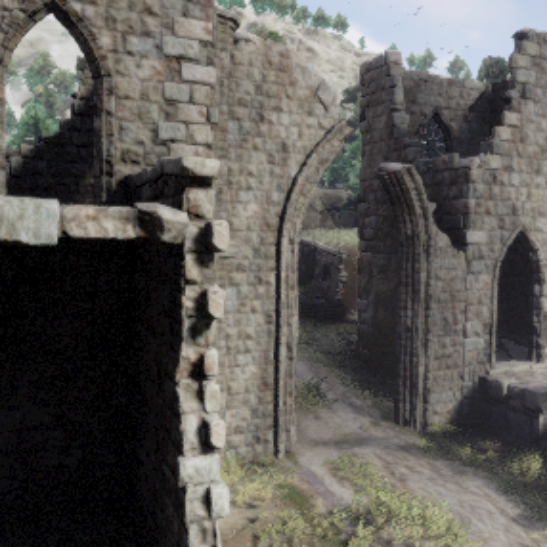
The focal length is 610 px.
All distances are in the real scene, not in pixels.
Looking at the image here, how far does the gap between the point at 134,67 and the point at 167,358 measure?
20.6 ft

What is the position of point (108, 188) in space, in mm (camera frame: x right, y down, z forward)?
(-3047, -1643, 12201)

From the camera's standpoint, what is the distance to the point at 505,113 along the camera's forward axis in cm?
1614

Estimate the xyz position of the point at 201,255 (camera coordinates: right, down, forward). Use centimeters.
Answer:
(-86, -25, 803)

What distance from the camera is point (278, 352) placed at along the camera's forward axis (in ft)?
45.7

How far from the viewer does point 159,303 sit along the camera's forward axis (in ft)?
30.9

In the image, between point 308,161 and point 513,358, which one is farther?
point 513,358

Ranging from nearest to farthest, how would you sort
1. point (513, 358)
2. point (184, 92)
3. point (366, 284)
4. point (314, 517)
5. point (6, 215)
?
point (6, 215) < point (314, 517) < point (184, 92) < point (513, 358) < point (366, 284)

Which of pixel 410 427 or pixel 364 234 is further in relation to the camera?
pixel 364 234

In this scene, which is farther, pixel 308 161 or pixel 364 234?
pixel 364 234

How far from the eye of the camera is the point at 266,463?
1375cm

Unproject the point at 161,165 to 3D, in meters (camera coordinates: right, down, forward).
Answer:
(-1.51, -1.54, 8.90)

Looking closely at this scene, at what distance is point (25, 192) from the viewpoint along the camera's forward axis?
55.7 ft

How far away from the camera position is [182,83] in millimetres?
12583

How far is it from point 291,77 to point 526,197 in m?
7.75

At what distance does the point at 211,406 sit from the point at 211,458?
0.65 m

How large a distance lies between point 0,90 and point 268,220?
18.4 feet

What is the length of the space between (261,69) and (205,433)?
855 cm

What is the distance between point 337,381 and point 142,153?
9840 mm

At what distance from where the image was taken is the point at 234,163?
532 inches

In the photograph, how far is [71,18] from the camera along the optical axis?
11778mm

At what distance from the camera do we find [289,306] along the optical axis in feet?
46.2

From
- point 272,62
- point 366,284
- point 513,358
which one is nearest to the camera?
point 272,62
